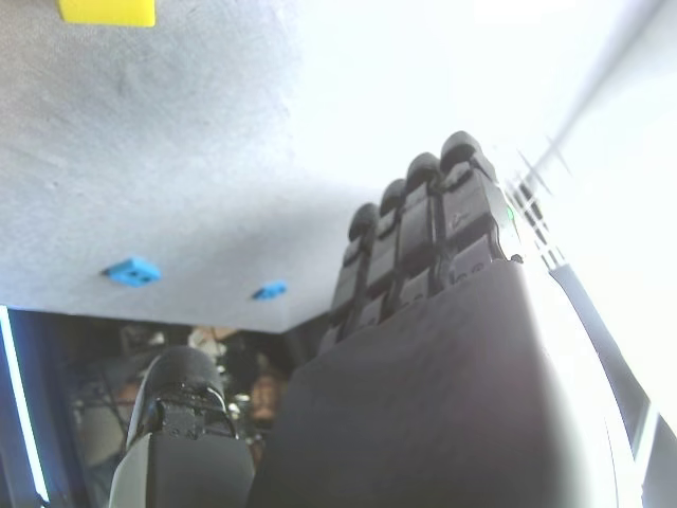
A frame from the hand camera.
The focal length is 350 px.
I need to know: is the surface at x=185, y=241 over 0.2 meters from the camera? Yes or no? yes
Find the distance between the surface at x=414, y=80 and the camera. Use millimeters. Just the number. 256
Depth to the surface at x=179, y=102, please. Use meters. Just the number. 0.180
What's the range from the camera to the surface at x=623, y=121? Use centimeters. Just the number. 44.9
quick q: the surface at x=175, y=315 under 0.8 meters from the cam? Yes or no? yes
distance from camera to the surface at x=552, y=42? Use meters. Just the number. 0.300
